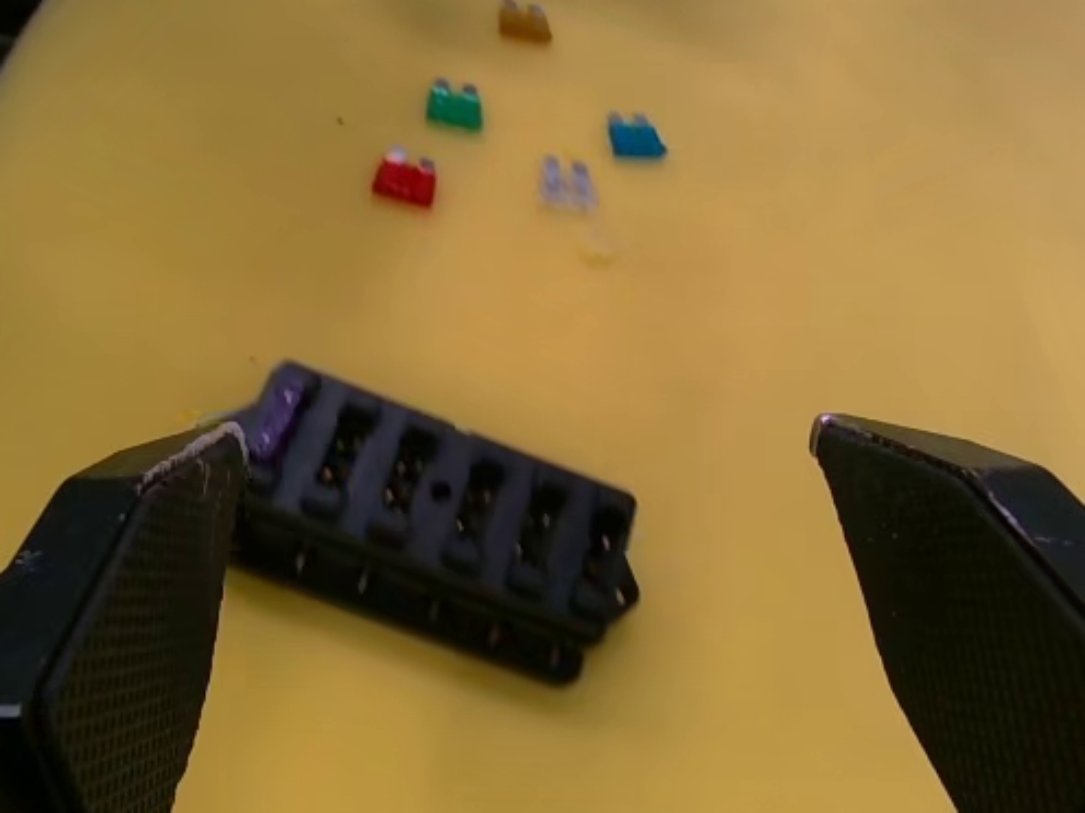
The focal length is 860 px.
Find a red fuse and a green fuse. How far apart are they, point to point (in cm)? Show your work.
Red fuse: pixel (403, 180), depth ≈ 24.7 cm
Green fuse: pixel (447, 108), depth ≈ 26.3 cm
Offset across the image ≈ 2.9 cm
Depth offset = 26.3 − 24.7 = 1.6 cm
Straight-line distance = √(offset across the image² + depth offset²) = √(2.9² + 1.6²) = 3.3 cm
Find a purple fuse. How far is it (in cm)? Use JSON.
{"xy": [283, 409], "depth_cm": 18.5}
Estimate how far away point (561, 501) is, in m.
0.193
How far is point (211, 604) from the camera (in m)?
0.091
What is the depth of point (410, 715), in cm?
19.1
